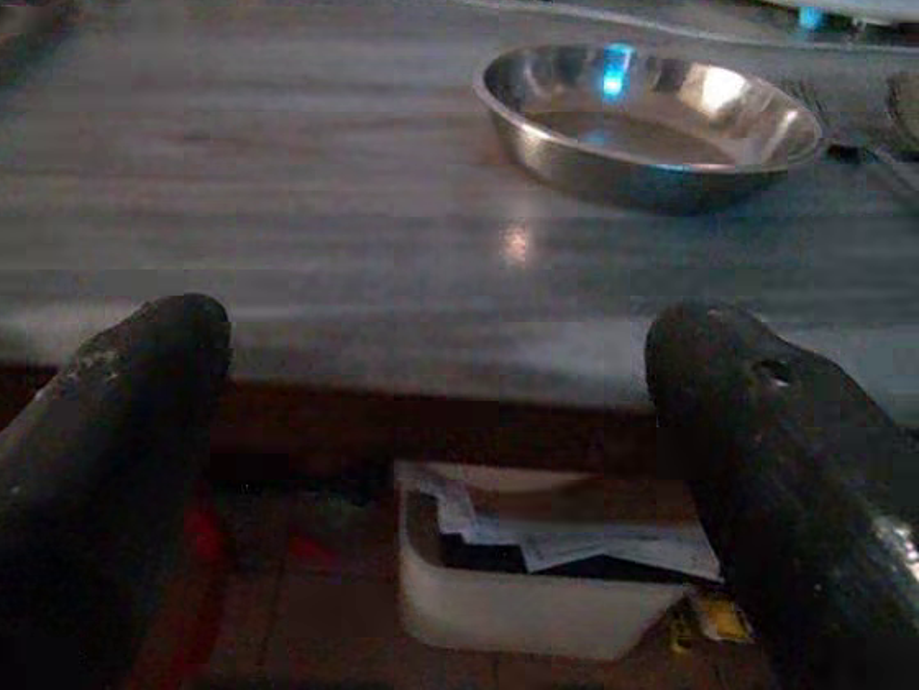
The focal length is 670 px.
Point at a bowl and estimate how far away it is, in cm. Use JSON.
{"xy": [650, 124], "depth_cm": 29.4}
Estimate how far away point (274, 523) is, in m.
0.89
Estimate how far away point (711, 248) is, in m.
0.23
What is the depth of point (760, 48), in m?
0.43
